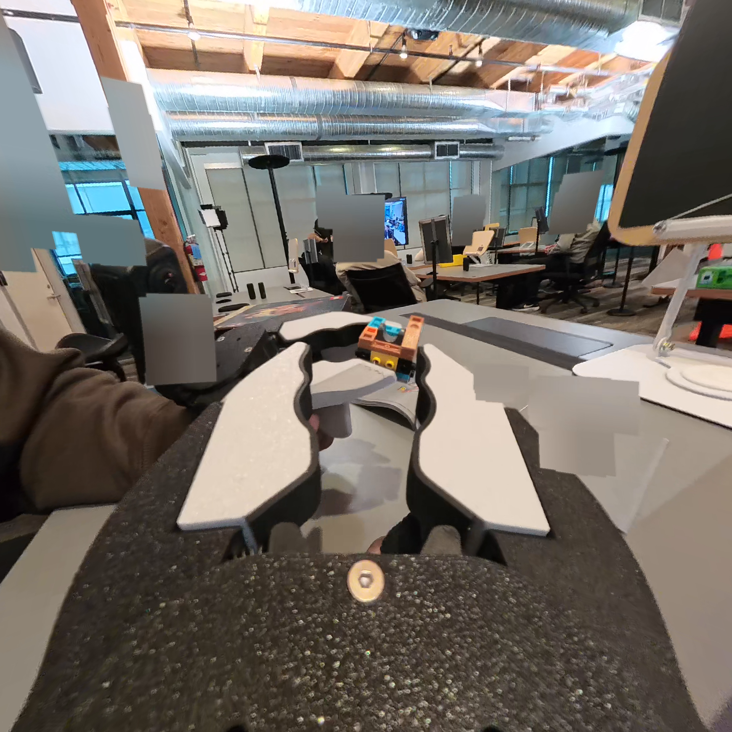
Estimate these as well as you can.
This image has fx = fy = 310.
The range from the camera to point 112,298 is 17.0 centimeters.
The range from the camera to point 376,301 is 235.1 centimeters.
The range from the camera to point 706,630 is 14.2 centimeters.
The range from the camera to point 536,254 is 418.9 centimeters.
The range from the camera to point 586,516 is 6.5 centimeters.
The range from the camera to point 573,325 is 56.7 centimeters.
